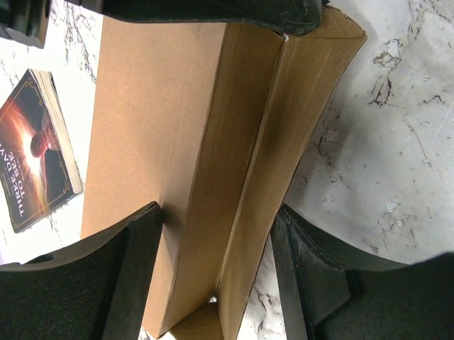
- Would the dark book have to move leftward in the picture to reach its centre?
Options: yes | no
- no
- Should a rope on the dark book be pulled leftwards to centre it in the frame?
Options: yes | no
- no
